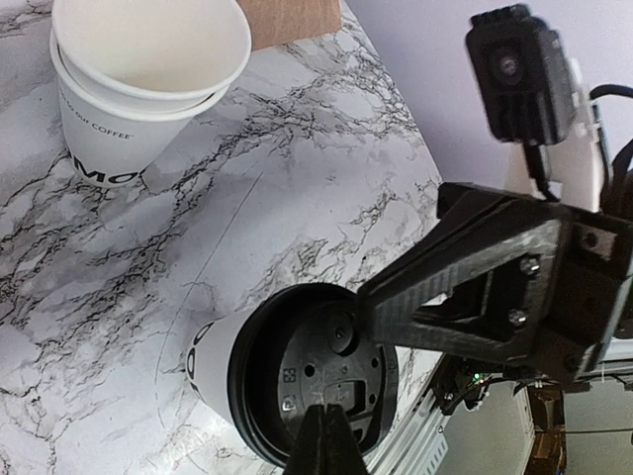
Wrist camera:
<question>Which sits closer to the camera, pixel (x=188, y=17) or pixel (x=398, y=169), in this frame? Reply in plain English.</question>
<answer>It's pixel (x=188, y=17).</answer>
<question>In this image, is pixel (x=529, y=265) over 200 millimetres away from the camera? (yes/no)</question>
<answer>no</answer>
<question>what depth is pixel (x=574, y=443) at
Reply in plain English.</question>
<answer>2263 millimetres or so.</answer>
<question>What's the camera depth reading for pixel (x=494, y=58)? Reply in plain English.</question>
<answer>It's about 103 millimetres away.</answer>
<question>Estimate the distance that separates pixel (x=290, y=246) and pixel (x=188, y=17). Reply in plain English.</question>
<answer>Just about 195 millimetres.</answer>
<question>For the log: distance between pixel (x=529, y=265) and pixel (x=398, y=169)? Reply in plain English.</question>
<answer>approx 341 millimetres</answer>
